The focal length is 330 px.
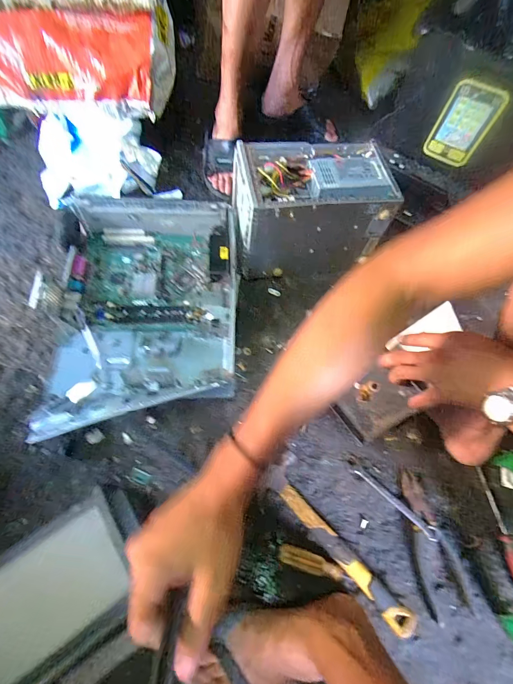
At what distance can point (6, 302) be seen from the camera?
662 mm

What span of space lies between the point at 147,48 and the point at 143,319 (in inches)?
23.60

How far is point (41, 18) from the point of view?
0.666m

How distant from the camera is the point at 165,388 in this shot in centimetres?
54.1

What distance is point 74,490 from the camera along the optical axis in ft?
1.664

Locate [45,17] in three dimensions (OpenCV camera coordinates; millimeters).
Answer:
(-429, -660, 667)

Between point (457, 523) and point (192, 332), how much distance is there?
0.560m

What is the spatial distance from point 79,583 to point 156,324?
1.351 feet

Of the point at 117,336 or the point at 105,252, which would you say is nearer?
the point at 117,336

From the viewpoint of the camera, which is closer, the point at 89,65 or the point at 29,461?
the point at 29,461

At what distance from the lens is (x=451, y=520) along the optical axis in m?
0.536

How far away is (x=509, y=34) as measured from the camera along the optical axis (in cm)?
87.1

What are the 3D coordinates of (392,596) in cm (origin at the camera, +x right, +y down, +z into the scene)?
(19.2, 35.8, 46.2)

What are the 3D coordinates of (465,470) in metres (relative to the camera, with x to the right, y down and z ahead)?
(0.360, 0.221, 0.565)

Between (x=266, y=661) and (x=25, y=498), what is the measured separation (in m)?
0.405

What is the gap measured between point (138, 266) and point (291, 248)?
0.320 meters

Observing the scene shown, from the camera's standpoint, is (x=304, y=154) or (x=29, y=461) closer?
(x=29, y=461)

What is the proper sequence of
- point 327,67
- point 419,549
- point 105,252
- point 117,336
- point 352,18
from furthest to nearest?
point 327,67 → point 352,18 → point 105,252 → point 117,336 → point 419,549

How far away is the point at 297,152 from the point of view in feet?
2.098

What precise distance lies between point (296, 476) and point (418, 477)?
209 millimetres

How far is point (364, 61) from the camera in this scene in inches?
38.09

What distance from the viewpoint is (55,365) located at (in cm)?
60.1

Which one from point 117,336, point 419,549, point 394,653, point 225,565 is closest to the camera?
point 225,565
